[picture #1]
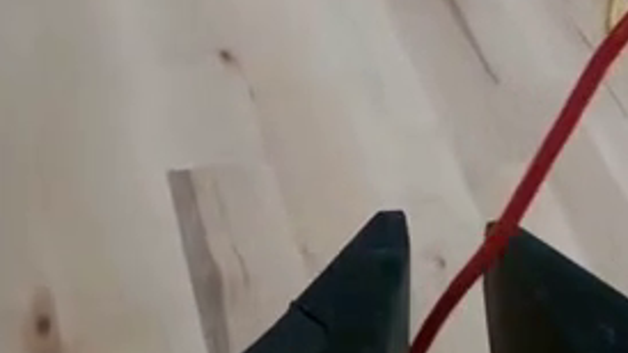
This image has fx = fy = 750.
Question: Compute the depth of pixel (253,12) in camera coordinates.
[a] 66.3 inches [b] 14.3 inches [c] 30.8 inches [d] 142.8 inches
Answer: [b]

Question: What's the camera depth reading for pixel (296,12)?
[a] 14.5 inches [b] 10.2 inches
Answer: [a]

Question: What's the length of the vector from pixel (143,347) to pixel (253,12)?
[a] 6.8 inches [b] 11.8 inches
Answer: [a]

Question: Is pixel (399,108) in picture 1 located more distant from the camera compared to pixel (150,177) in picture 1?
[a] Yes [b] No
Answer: [a]

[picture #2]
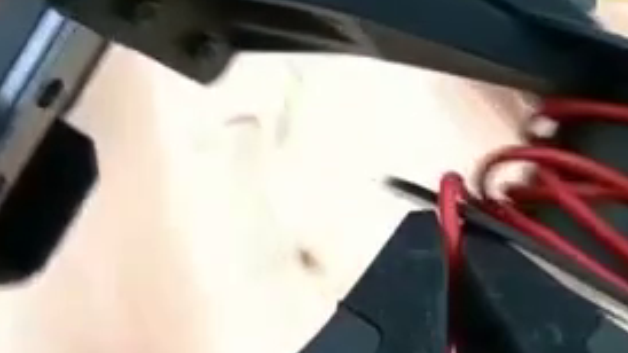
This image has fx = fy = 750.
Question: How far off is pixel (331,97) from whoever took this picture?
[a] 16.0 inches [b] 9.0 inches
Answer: [a]

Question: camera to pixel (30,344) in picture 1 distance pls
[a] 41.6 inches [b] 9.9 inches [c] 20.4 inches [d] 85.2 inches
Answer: [b]

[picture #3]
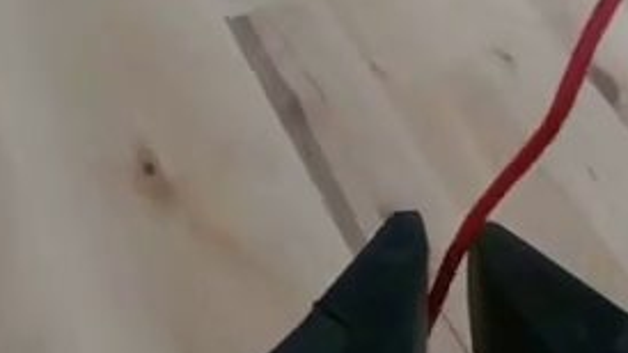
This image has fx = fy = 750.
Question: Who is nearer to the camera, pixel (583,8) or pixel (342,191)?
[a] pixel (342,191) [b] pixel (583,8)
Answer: [a]

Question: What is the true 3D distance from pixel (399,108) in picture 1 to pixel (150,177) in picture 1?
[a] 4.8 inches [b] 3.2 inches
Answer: [a]

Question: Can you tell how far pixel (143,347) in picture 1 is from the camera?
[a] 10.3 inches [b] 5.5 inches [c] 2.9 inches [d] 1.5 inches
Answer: [a]

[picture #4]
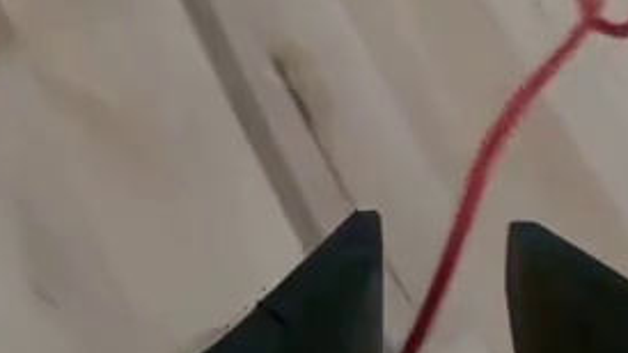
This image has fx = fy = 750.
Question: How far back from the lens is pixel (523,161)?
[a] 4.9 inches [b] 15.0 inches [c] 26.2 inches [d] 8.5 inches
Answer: [d]

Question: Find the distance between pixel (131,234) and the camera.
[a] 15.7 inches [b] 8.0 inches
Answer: [b]

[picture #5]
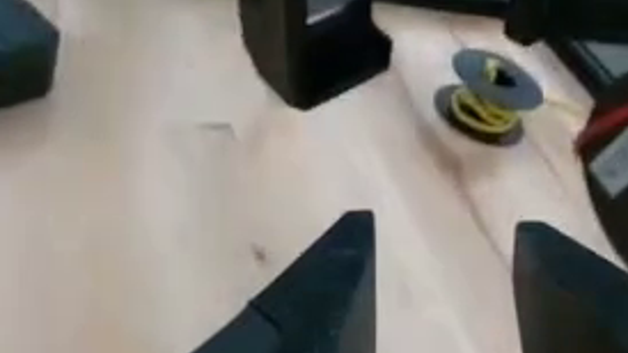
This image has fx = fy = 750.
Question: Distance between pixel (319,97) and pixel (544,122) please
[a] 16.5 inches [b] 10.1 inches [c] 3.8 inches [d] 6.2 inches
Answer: [a]

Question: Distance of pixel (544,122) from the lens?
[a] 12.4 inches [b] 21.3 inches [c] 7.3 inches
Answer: [b]

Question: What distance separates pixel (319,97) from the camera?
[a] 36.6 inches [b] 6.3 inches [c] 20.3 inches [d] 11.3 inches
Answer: [b]

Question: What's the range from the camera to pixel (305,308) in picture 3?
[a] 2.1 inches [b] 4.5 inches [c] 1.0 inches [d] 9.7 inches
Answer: [d]

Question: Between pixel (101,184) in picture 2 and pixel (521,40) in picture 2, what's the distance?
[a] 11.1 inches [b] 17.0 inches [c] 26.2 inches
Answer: [a]

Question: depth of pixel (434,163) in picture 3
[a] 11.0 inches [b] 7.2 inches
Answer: [a]

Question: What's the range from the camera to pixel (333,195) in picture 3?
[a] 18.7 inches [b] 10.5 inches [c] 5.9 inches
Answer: [b]

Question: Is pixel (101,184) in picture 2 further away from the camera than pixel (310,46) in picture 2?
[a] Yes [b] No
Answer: [a]

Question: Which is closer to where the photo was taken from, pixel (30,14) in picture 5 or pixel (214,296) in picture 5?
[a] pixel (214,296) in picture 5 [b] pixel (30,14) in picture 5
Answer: [a]

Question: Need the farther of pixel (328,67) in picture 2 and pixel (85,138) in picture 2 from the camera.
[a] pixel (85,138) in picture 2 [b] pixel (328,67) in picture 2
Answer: [b]

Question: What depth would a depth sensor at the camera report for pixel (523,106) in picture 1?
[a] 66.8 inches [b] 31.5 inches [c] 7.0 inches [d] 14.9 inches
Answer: [d]

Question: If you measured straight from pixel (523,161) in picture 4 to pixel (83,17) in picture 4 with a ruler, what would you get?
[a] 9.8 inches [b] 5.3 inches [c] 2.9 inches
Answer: [b]

